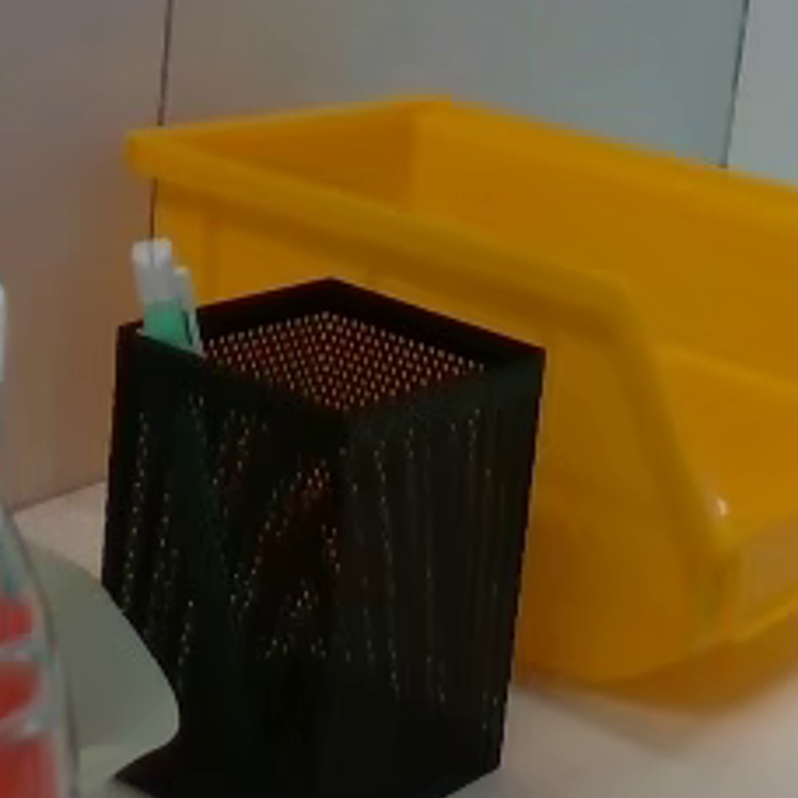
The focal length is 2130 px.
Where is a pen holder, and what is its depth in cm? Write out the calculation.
Pixel: (320, 474)
Opposite edges: (107, 556), (515, 593)
Size in pixels = √((515 - 107)² + (593 - 556)²) = 410 px
Actual size ≈ 9.6 cm
Depth = focal length × actual size / size in pixels = 2130 × 9.6 / 410 = 49.9 cm
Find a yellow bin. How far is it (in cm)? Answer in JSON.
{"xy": [740, 386], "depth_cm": 67.6}
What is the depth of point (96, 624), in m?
0.461
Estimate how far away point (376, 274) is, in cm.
58.7
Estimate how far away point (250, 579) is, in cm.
47.1
